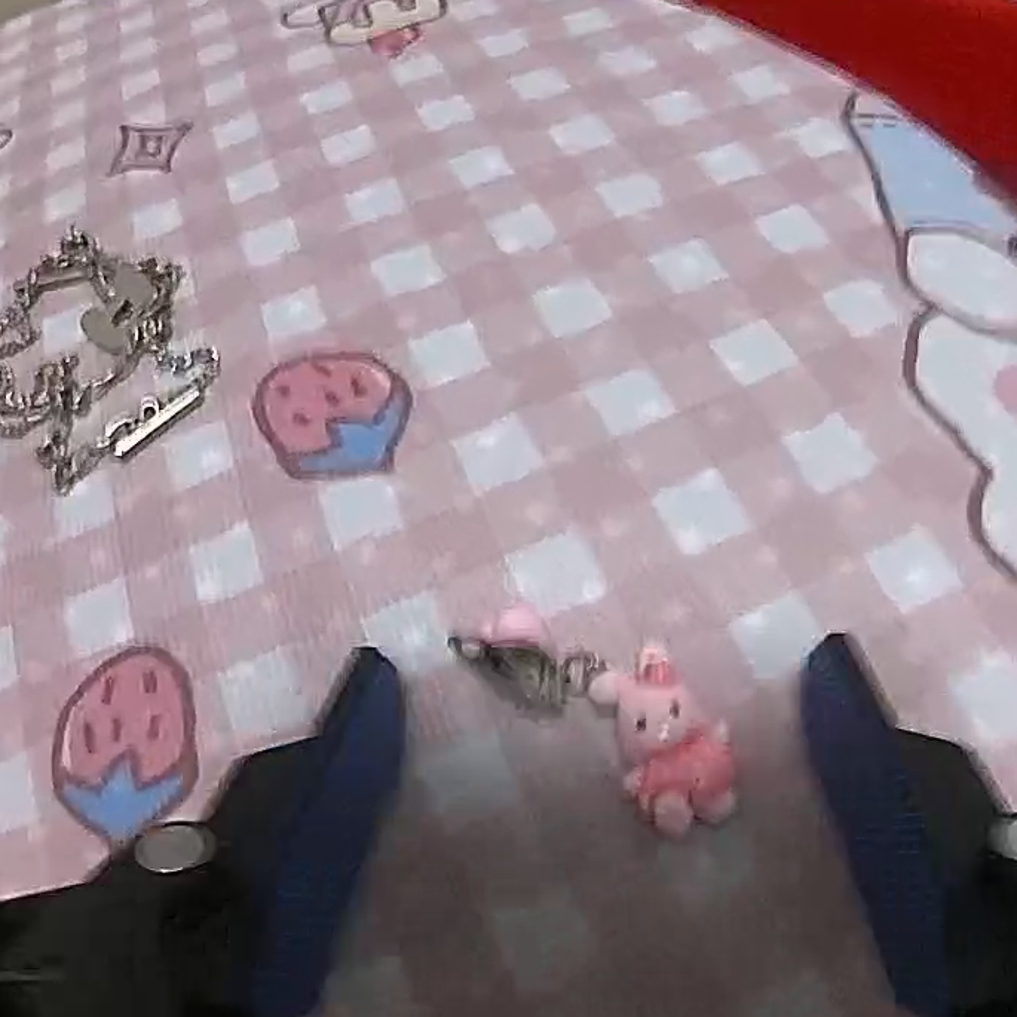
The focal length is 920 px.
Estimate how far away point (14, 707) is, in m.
0.124
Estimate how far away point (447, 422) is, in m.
0.154
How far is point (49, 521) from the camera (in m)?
0.144
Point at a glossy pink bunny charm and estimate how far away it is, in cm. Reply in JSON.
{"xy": [680, 762], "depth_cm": 11.7}
